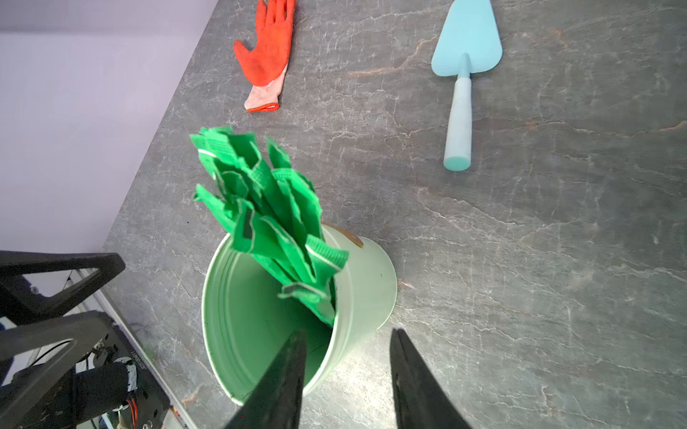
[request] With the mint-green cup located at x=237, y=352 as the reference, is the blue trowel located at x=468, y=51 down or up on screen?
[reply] up
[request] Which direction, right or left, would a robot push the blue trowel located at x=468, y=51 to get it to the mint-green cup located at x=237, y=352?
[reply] left
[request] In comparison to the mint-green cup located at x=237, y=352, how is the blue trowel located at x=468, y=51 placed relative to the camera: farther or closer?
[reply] farther
